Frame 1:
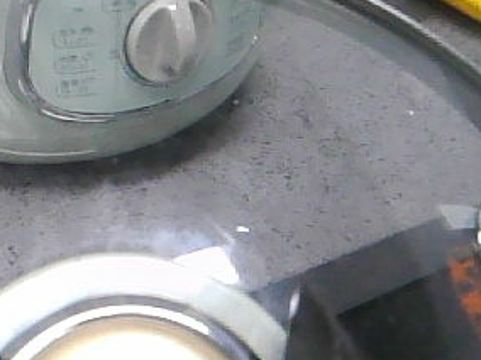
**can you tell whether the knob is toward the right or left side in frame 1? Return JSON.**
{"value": "left"}

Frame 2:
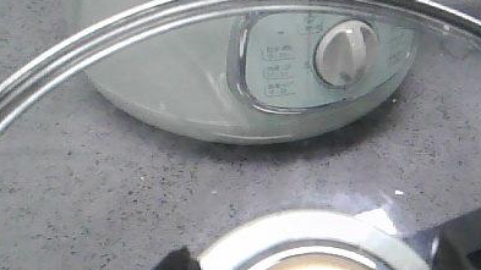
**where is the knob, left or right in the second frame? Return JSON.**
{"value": "right"}

